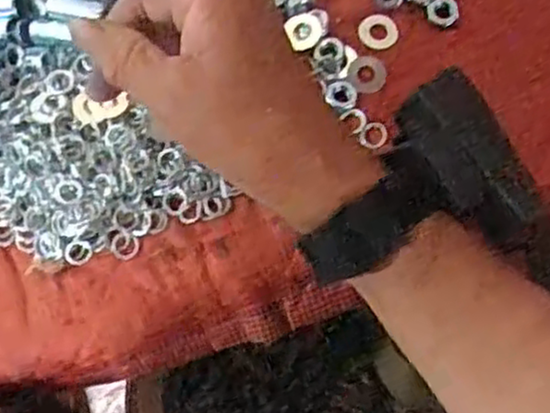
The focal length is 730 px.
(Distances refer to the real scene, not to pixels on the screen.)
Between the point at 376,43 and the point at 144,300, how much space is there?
19.1 cm

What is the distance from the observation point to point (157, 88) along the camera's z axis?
0.284 meters

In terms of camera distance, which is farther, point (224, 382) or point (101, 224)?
point (224, 382)

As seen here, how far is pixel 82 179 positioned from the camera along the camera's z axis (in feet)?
1.257

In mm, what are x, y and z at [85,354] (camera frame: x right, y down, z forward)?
(-102, 80, 387)

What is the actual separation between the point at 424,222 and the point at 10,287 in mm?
223

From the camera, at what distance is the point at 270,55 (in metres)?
0.284

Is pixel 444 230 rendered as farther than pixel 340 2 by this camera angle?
No

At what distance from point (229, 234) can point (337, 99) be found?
0.096 m

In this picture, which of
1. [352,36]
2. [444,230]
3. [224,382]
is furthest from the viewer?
[224,382]

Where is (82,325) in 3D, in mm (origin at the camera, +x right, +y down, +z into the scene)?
(-102, 63, 381)

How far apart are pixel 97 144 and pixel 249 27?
0.143 m

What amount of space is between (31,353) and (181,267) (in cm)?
9.1

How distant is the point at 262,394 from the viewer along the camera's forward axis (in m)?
0.709

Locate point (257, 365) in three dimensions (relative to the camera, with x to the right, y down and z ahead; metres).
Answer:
(-0.017, 0.157, 0.713)

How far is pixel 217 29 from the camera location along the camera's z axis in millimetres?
280

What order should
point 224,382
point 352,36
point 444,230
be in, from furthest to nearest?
1. point 224,382
2. point 352,36
3. point 444,230

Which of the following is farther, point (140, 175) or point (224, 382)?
point (224, 382)

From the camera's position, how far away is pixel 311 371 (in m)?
0.725

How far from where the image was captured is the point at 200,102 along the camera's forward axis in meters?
0.278

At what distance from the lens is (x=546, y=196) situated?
42.3cm

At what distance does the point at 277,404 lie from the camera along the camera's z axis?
2.318 feet
